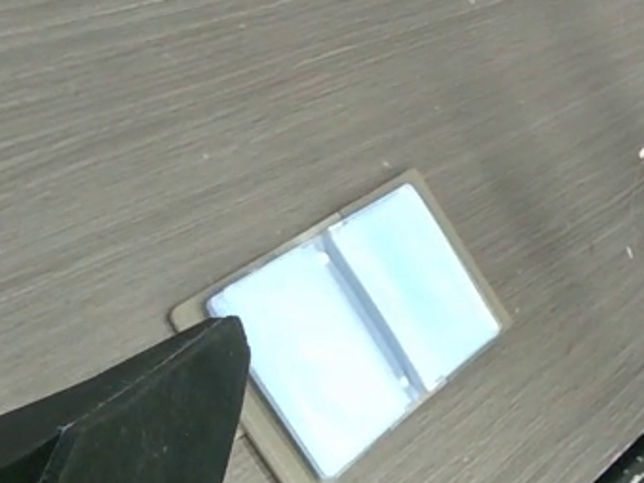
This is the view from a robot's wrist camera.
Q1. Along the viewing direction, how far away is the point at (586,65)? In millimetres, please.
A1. 556 mm

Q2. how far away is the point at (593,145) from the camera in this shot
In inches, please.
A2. 21.0 in

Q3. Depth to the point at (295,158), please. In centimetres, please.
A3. 42.9 cm

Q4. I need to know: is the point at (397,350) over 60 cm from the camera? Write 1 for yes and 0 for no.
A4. 0

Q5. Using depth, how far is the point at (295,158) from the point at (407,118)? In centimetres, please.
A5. 7.8 cm

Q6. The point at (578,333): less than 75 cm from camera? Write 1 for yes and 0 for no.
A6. 1

